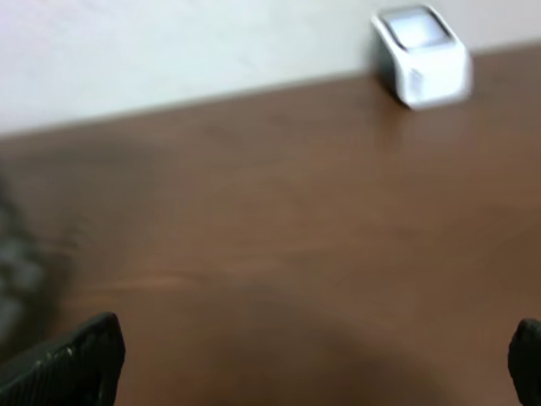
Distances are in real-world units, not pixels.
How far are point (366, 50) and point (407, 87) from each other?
14.4 cm

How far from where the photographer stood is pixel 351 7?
525mm

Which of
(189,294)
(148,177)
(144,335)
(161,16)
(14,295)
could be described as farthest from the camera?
(161,16)

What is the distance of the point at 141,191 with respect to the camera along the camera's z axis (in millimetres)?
419

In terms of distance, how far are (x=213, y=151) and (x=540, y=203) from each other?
1.090ft

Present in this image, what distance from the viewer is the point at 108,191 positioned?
0.428 meters

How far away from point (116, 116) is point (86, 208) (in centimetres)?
20.8

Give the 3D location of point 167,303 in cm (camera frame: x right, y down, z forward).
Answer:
(-7.4, 7.3, 29.8)

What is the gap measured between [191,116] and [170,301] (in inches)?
11.99

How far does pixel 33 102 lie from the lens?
56.5cm

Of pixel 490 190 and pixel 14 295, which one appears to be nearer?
pixel 14 295

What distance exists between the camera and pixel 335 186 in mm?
373

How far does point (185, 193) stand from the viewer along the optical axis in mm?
404

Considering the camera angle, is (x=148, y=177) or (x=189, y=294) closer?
(x=189, y=294)

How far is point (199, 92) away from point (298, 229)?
0.324 meters

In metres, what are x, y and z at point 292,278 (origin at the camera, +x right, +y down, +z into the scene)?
(0.017, 0.056, 0.295)

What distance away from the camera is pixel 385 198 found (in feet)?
1.136

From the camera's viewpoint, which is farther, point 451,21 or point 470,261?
point 451,21

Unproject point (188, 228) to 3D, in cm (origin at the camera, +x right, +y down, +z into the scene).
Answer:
(-7.1, 2.2, 36.1)

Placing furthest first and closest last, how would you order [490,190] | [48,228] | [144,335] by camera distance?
[48,228]
[490,190]
[144,335]

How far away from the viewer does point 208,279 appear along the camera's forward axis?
0.309 meters

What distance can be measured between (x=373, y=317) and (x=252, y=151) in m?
0.248

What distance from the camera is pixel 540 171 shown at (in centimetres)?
33.8
